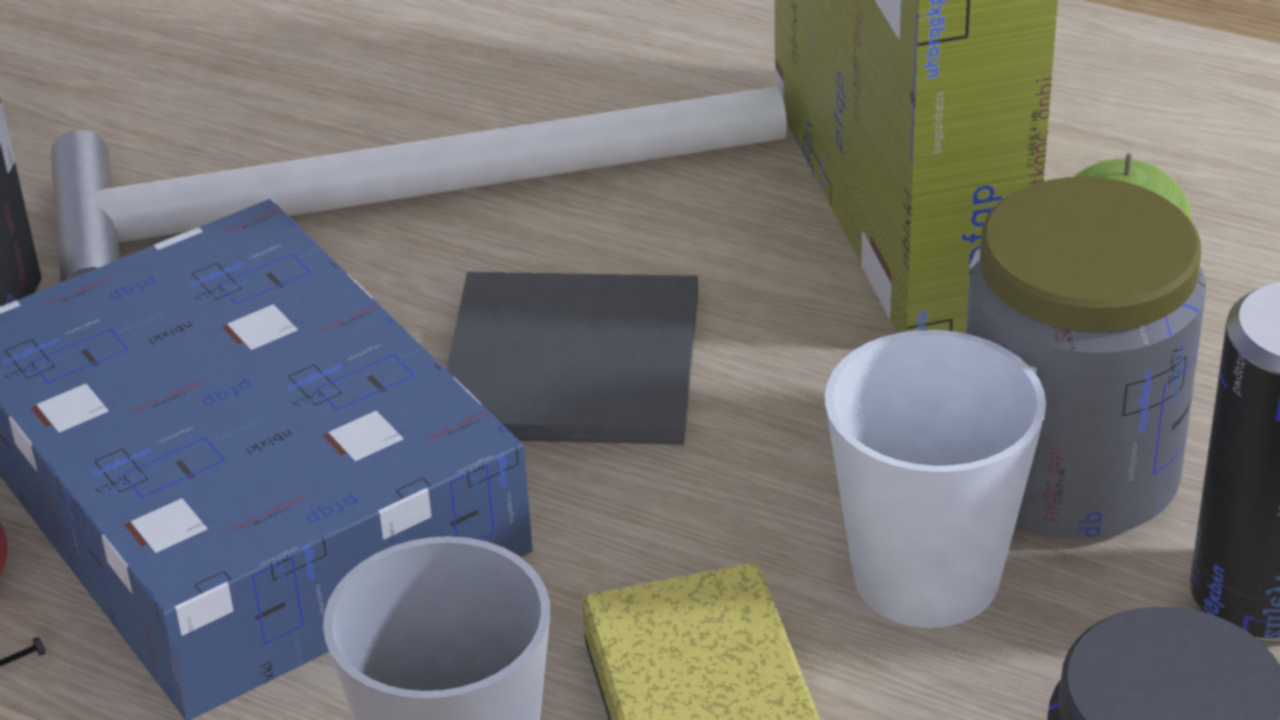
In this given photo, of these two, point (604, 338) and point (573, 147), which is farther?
point (573, 147)

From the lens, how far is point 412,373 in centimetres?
100.2

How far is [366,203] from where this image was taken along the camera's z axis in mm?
1182

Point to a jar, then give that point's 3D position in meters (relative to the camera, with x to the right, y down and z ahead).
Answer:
[1095, 343], at (0.166, -0.006, 0.932)

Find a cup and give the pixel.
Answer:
(927, 514)

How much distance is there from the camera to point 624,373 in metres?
1.072

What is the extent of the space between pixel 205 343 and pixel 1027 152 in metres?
0.340

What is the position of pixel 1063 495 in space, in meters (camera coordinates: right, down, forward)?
(0.162, 0.052, 0.977)

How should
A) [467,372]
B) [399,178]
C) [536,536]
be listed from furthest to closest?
[399,178], [467,372], [536,536]

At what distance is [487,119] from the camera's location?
1.240 metres

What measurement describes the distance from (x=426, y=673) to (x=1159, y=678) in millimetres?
259

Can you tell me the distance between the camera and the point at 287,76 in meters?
1.276

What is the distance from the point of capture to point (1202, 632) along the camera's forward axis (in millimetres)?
825

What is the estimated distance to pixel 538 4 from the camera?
132.0 cm

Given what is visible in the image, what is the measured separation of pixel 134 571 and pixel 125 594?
0.079 feet

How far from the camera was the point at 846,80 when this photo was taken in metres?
1.106

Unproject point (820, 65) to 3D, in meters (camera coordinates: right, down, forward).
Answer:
(0.081, -0.132, 1.145)

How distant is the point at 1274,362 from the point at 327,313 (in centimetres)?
37.9

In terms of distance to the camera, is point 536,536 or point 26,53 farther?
point 26,53
